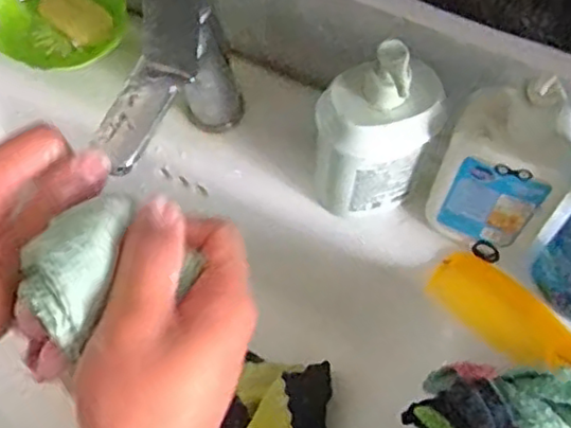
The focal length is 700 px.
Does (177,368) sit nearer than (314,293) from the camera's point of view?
Yes

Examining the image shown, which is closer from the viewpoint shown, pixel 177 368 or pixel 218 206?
pixel 177 368

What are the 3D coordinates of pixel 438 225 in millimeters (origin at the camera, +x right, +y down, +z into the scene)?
(118, 9, 550)

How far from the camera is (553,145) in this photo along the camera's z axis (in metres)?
0.45

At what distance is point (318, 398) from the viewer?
1.932ft

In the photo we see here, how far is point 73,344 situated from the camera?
0.910 ft

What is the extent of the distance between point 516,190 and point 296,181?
7.44 inches

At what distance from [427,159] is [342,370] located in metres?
0.19

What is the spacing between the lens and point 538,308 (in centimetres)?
53.4

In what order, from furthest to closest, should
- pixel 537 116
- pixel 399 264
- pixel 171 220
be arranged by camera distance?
pixel 399 264
pixel 537 116
pixel 171 220

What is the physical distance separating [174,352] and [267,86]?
14.82 inches

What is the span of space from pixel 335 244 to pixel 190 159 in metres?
0.14

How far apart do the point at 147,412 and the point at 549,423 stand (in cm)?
29.7

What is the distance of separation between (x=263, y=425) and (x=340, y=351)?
9.2 centimetres

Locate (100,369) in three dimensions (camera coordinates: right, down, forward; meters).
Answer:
(-0.071, 0.060, 0.268)

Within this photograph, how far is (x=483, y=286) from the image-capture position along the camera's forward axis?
547 mm

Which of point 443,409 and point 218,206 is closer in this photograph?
point 443,409

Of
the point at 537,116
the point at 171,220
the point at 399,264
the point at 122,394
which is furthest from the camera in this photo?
the point at 399,264

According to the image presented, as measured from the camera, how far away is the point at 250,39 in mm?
592

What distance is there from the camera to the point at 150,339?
270 mm

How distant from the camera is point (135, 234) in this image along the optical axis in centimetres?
29.6

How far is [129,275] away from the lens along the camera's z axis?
0.28 meters

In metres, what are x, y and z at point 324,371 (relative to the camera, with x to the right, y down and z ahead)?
(0.034, 0.135, 0.604)
